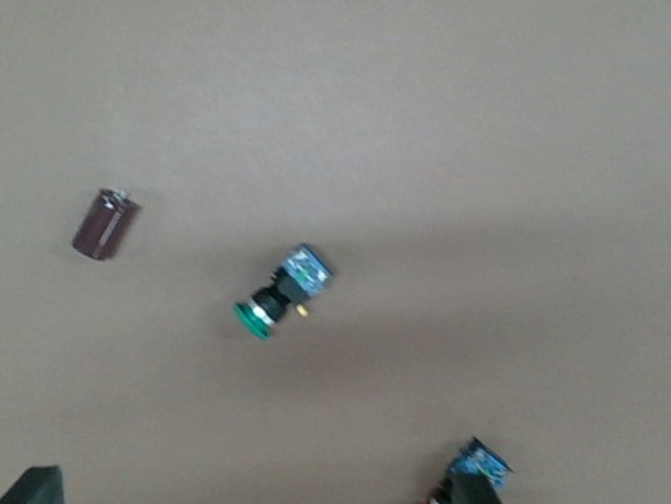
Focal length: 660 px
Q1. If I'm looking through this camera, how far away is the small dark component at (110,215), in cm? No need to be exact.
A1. 51cm.

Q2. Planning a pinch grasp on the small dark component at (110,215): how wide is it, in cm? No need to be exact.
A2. 3cm.

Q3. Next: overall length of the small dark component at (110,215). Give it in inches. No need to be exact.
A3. 2in.

